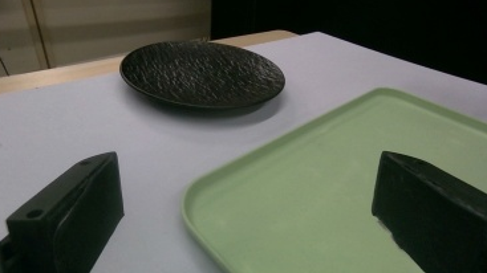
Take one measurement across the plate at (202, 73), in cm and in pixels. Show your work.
Physical span ≈ 20.6 cm
Edge pixels: (120, 66), (285, 82)
Span in pixels = sqrt((285 - 120)^2 + (82 - 66)^2) = 166 px
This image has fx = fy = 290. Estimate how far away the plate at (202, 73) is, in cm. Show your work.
Depth = focal length * physical span / span in pixels = 290 * 20.6 / 166 = 36.0 cm
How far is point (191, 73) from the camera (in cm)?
39.1
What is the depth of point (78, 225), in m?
0.07
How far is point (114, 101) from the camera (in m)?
0.33
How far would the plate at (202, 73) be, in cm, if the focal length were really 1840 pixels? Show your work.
Depth = focal length * physical span / span in pixels = 1840 * 20.6 / 166 = 228.3 cm
